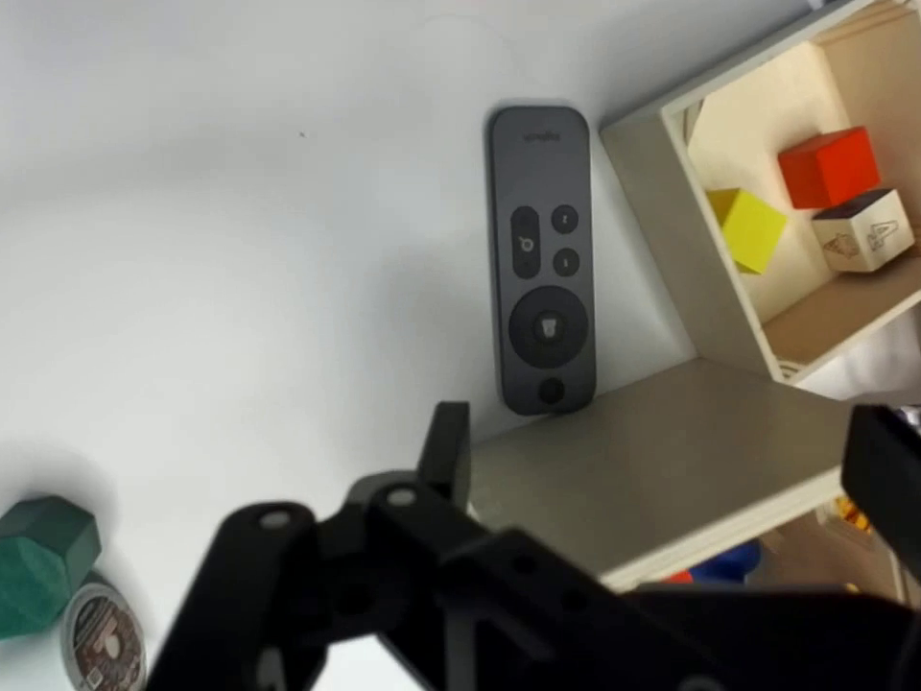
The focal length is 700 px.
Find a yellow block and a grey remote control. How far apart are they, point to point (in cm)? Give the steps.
Yellow block: at (750, 229), depth: about 32.2 cm
Grey remote control: at (544, 259), depth: about 32.0 cm
Difference in the image plane: about 9.5 cm
Depth difference = 32.2 - 32.0 = 0.2 cm
Distance = sqrt(difference in the image plane^2 + depth difference^2) = sqrt(9.5^2 + 0.2^2) = 9.5 cm
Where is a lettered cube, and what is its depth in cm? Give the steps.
Pixel: (863, 229)
Opposite edges: (850, 200), (879, 269)
Span in the image = sqrt((879 - 850)^2 + (269 - 200)^2) = 75 px
Real span: about 3.7 cm
Distance = focal length * real span / span in the image = 700 * 3.7 / 75 = 34.5 cm
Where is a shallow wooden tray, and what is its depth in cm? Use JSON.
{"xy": [690, 250], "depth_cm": 30.7}
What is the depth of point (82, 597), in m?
0.277
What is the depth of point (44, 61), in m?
0.260
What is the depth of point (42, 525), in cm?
26.1
